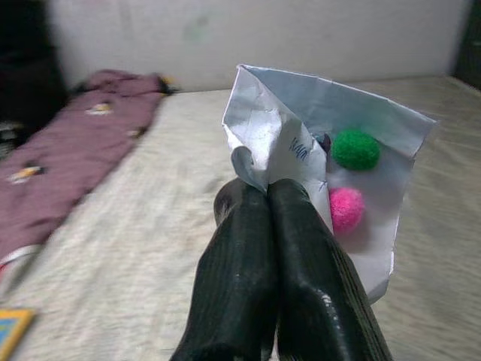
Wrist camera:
[request] Tell me how wide the green pom-pom is. Answer in millimetres.
[reply] 21mm
[request] Tell me how wide the pink pompom is. Answer in millimetres.
[reply] 15mm
[request] What's the distance from my viewpoint to the silvery plastic packet (millimetres)?
[reply] 111mm
[request] I want to know how far the green pom-pom is from the camera. Answer in millimetres.
[reply] 130mm
[request] Guess how far the pink pompom is from the lens. Answer in millimetres.
[reply] 130mm
